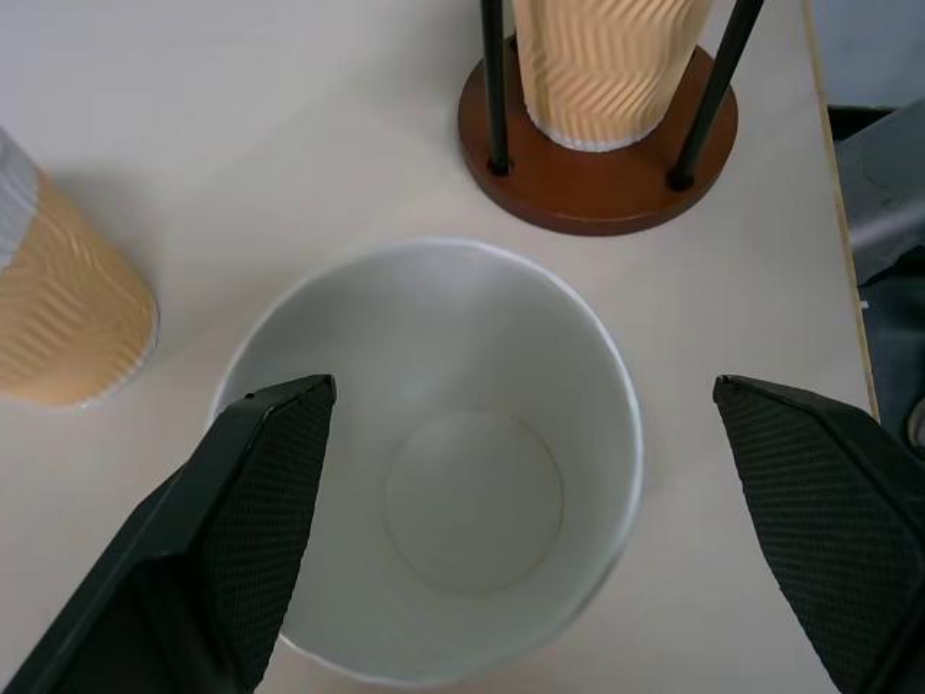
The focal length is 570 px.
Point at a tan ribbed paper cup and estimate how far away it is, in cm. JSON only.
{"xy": [601, 61], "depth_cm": 17.9}
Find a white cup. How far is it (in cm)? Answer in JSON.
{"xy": [480, 490], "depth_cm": 17.9}
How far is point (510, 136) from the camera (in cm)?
22.6
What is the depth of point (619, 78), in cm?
18.5
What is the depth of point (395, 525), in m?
0.177
